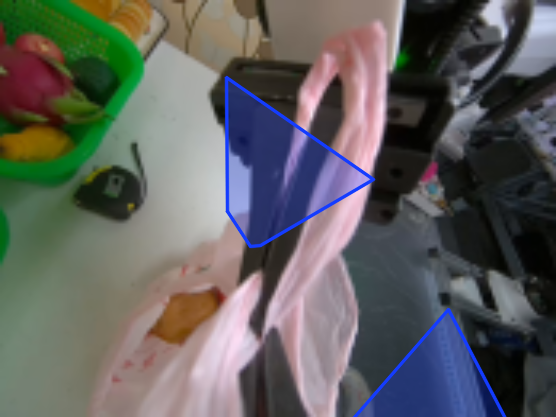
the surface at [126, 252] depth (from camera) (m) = 0.319
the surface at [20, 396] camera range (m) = 0.221
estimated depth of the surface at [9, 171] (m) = 0.212
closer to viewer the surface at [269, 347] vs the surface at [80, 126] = surface at [269, 347]
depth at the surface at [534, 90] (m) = 0.310
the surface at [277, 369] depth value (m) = 0.068
